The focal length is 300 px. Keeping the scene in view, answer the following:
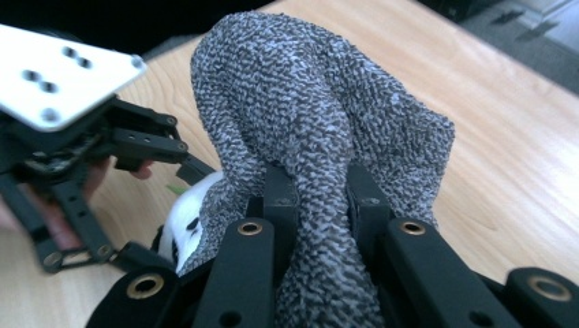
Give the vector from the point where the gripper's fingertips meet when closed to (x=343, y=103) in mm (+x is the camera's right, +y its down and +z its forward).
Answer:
(13, -31, 6)

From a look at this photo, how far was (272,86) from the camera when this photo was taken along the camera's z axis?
0.098 metres

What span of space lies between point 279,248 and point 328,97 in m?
0.050

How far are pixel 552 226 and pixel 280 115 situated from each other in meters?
0.278

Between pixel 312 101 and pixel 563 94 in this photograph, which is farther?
pixel 563 94

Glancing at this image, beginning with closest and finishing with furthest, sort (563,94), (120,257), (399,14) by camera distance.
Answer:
(120,257), (563,94), (399,14)

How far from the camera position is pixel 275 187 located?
0.279ft

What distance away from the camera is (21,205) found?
150 millimetres

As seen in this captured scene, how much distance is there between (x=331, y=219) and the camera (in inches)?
3.13

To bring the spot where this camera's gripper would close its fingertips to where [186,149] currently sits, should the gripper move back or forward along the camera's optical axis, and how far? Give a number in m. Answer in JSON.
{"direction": "forward", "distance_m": 0.109}

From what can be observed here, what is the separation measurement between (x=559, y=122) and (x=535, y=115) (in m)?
0.021

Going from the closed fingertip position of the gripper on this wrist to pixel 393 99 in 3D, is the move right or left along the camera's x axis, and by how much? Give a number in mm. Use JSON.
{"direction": "right", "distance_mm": 31}

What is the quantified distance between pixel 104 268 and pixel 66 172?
134 mm

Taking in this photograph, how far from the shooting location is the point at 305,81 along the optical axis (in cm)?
9.7

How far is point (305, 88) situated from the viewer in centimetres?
9.6

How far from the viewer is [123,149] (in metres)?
0.196

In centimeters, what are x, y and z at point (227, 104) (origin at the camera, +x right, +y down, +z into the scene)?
(-2.3, -2.2, 11.2)

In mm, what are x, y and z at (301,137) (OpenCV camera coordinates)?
(4, -8, 91)

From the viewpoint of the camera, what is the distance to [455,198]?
26.5cm

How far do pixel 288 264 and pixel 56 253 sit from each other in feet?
0.467

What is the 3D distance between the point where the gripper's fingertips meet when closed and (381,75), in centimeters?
4.9

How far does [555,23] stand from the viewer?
1295mm

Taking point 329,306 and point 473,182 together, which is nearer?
point 329,306

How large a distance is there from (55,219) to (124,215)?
0.129 meters

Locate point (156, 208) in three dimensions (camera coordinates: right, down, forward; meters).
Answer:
(-0.127, 0.043, 0.285)

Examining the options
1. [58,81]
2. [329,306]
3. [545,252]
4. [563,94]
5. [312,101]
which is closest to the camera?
[329,306]

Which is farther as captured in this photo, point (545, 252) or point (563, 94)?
point (563, 94)
